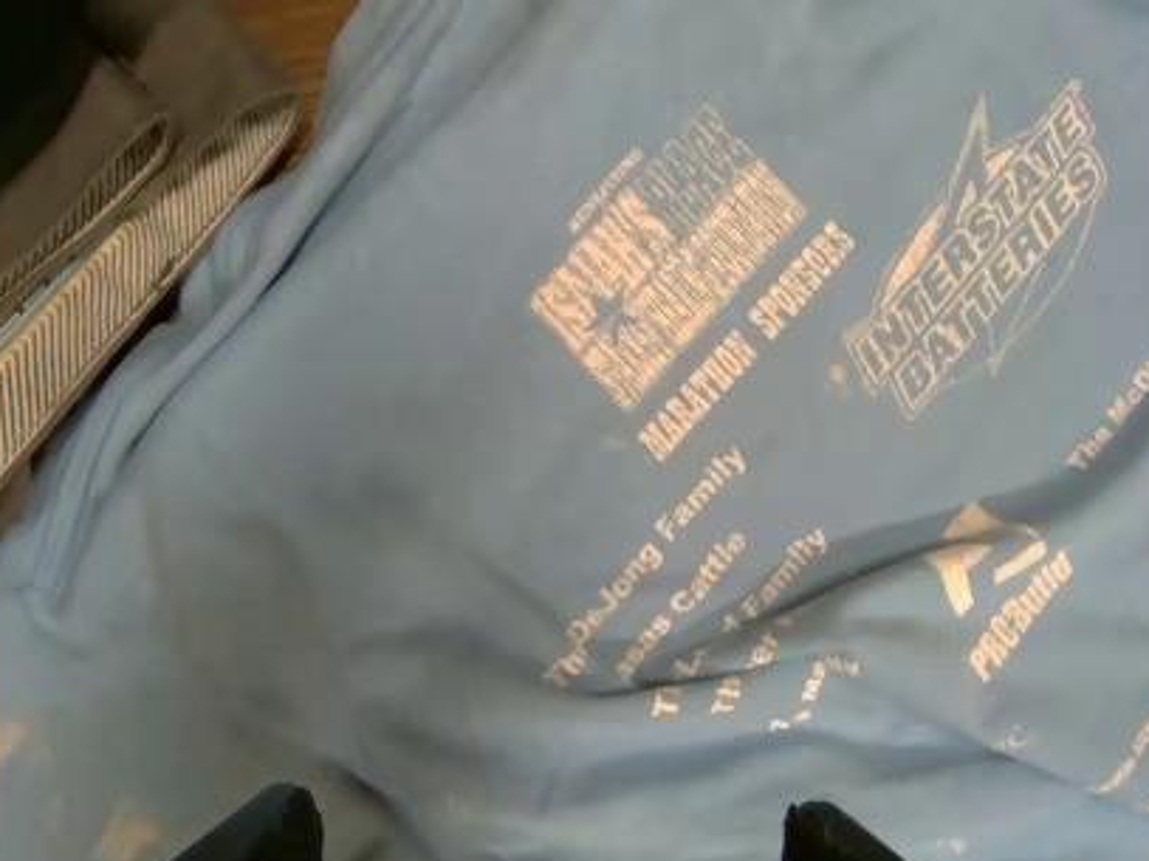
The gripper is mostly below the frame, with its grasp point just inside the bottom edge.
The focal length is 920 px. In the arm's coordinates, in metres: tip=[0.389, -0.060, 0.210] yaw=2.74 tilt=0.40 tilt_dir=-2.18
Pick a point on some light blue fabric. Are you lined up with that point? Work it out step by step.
Light blue fabric: at (526, 549)
Where the gripper would land: (499, 566)
Offset right in the image ~ 0.009 m
Offset up in the image ~ 0.006 m
Image right, in the arm's axes = (cos(yaw), sin(yaw)) = (cos(2.74), sin(2.74)) = (-0.920, 0.391)
Image up, in the arm's axes = (-sin(yaw), cos(yaw)) = (-0.391, -0.920)
Move = offset right * image right + offset up * image up = 0.009 * (-0.920, 0.391) + 0.006 * (-0.391, -0.920) = (-0.011, -0.002) m
Goal = tip + move = (0.389, -0.060) + (-0.011, -0.002) = (0.378, -0.062) m
Distance to move = sqrt((-0.011)**2 + (-0.002)**2) = 0.011 m
Lined up (within 0.02 m)? 0.011 < 0.02, so yes
